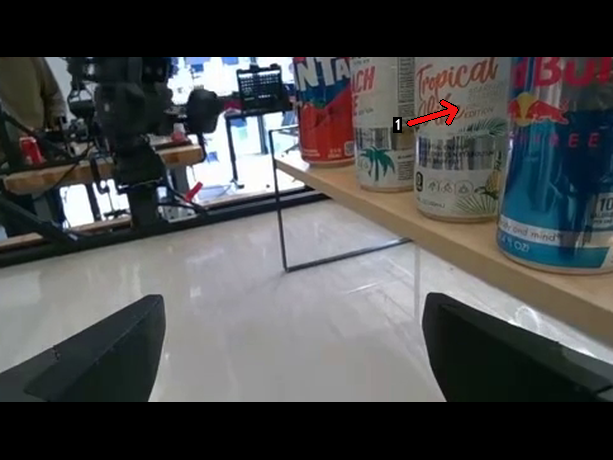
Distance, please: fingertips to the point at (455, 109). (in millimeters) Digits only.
172

